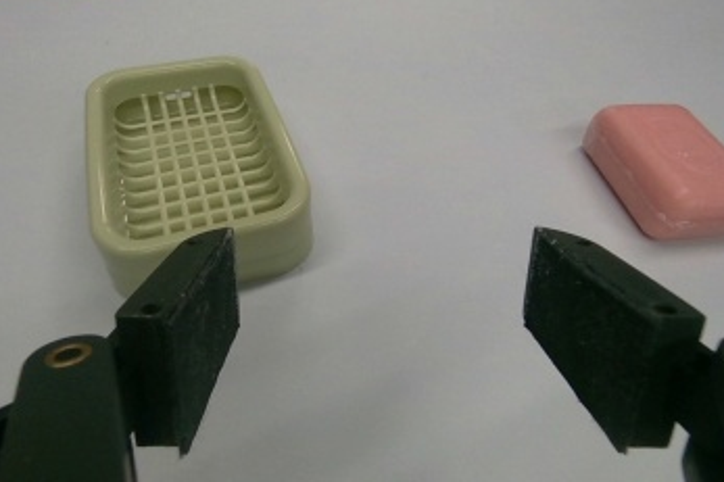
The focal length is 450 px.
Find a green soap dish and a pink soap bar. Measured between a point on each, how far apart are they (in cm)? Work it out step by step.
Green soap dish: pixel (197, 172), depth ≈ 20.6 cm
Pink soap bar: pixel (689, 190), depth ≈ 20.5 cm
Offset in the image plane ≈ 22.5 cm
Depth offset = 20.6 - 20.5 = 0.1 cm
Distance = √(offset in the image plane² + depth offset²) = √(22.5² + 0.1²) = 22.5 cm
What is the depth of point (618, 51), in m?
0.337
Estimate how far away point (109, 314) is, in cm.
17.8
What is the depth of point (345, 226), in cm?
21.3
